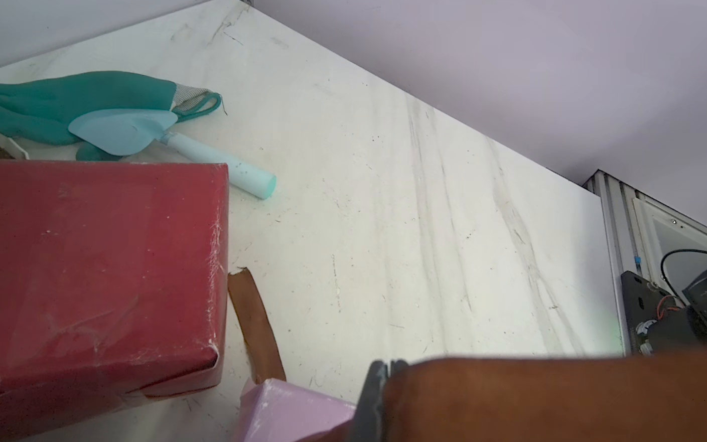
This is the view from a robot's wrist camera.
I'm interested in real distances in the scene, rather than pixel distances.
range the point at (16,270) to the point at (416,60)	21.9in
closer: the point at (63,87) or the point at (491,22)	the point at (63,87)
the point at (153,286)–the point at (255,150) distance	8.5in
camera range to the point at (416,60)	22.7in
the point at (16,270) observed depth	8.0in
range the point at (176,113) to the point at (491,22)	18.0in
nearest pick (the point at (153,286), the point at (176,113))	the point at (153,286)
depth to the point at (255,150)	15.7in
